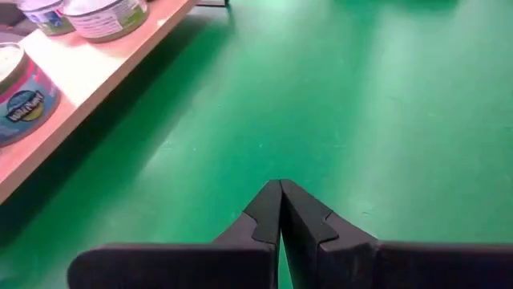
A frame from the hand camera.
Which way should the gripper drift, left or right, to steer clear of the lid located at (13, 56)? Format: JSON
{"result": "right"}
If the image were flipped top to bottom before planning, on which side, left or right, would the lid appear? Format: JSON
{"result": "left"}
